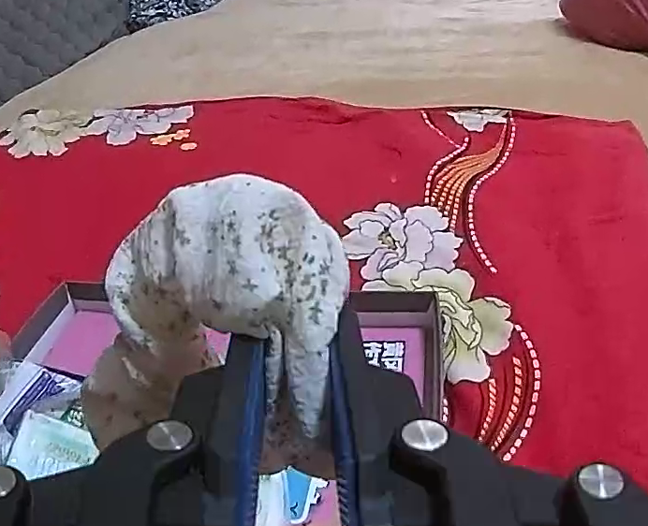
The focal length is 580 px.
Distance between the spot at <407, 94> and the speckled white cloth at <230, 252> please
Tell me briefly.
About 0.684 metres, straight-line.
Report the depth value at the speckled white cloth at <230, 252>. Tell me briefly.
0.110 metres, roughly.
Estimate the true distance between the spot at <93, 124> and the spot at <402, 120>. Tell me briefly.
Around 0.414 metres, point to point.
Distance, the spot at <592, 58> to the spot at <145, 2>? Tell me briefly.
Around 1.063 metres, point to point.
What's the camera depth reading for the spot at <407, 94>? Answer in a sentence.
The camera is 0.743 metres from the spot at <407, 94>.
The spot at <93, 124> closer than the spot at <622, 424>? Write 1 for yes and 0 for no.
0
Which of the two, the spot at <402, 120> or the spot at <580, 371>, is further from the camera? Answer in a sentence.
The spot at <402, 120> is further away.
